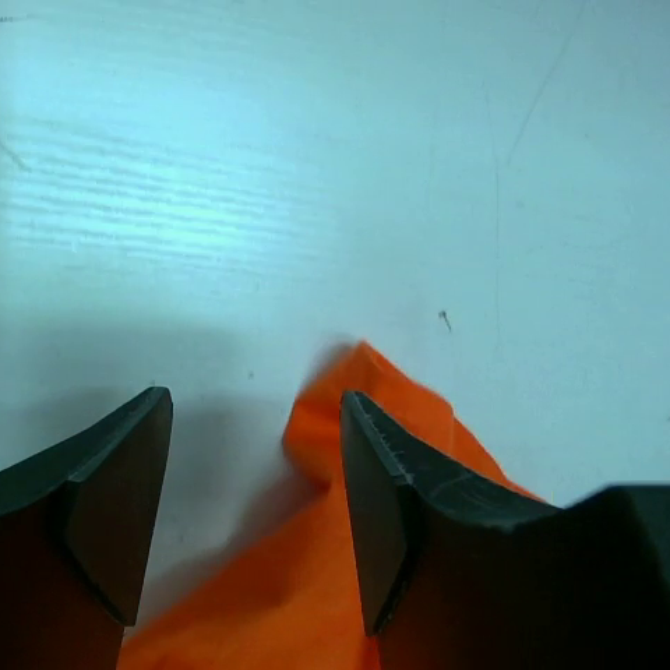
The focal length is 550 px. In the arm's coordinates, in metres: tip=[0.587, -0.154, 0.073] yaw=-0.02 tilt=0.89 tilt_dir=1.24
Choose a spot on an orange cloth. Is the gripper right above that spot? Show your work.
Orange cloth: pixel (281, 607)
Spot straight below the gripper: (205, 377)
Gap right in the image ≈ 0.026 m
Gap up in the image ≈ -0.088 m
Image right, in the arm's axes = (cos(yaw), sin(yaw)) = (cos(-0.02), sin(-0.02)) = (1.000, -0.020)
Image up, in the arm's axes = (-sin(yaw), cos(yaw)) = (0.020, 1.000)
Move = gap right × image right + gap up × image up = 0.026 × (1.000, -0.020) + (-0.088) × (0.020, 1.000) = (0.024, -0.089) m
Goal = tip + move = (0.587, -0.154) + (0.024, -0.089) = (0.611, -0.243) m
Length of the move = √(0.024² + (-0.089)²) = 0.092 m
Lined up (within 0.02 m)? 0.092 ≥ 0.02, so no
